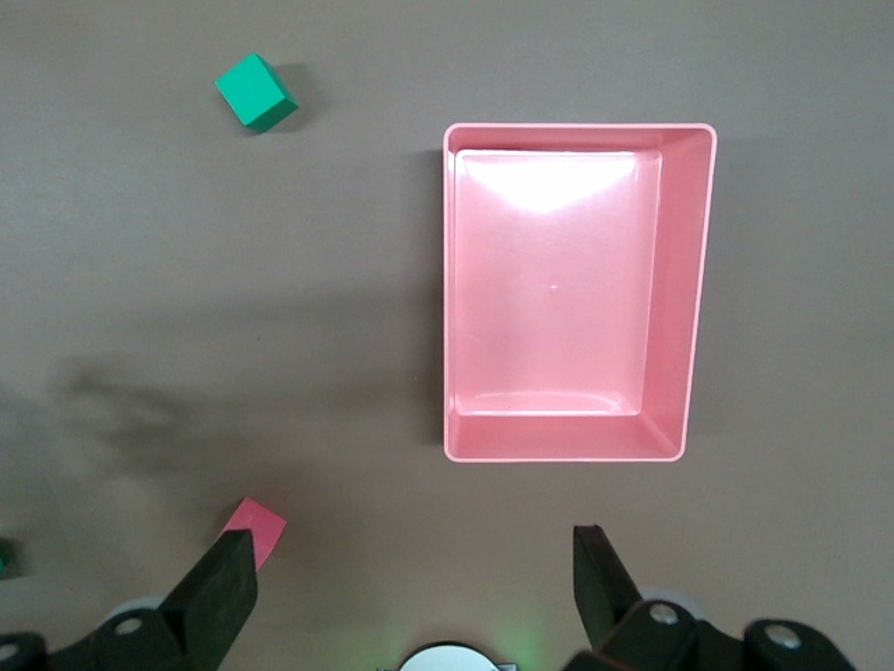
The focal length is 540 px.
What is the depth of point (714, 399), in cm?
63.3
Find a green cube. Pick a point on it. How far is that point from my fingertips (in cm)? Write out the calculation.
Where the fingertips would meet: at (414, 534), depth ≈ 16.4 cm
Green cube: at (253, 87), depth ≈ 50.9 cm
Forward = object depth − fingertip depth = 50.9 − 16.4 = 34.5 cm
Right of the fingertips ≈ -17.6 cm
Down from the fingertips ≈ -29.7 cm
Total distance = √(forward² + right² + down²) = √(34.5² + (-17.6)² + (-29.7)²) = 48.8 cm
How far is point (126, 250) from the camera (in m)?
0.60
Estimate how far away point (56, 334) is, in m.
0.62
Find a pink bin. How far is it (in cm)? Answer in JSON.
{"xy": [576, 224], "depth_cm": 58.6}
